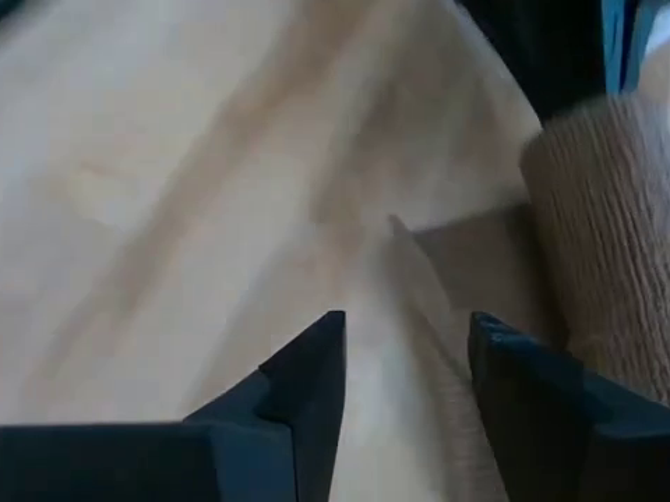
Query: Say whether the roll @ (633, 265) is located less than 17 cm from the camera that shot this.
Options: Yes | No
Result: Yes
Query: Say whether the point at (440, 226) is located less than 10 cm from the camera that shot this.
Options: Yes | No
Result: No
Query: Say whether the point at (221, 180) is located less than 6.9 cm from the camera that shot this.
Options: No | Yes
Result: No
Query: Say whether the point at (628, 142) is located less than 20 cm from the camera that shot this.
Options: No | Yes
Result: Yes
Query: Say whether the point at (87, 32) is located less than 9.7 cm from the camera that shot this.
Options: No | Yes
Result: No
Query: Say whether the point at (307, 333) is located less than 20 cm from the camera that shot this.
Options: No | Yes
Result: Yes
